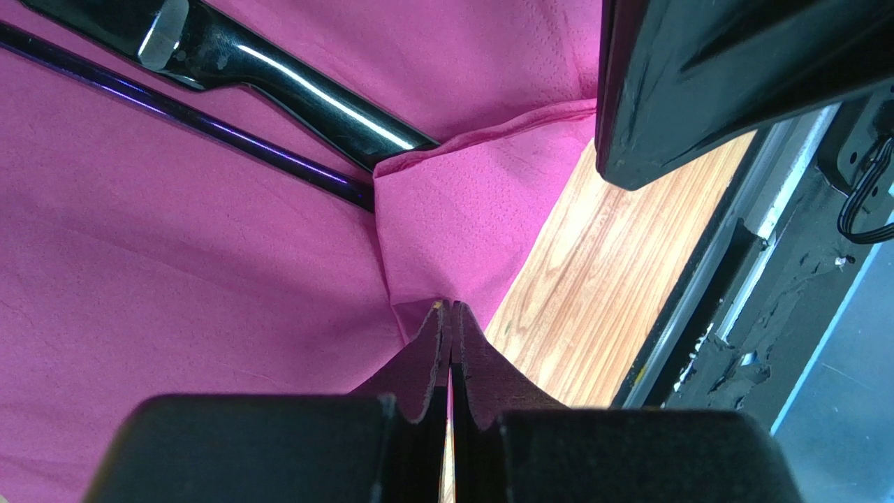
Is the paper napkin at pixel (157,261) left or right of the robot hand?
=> left
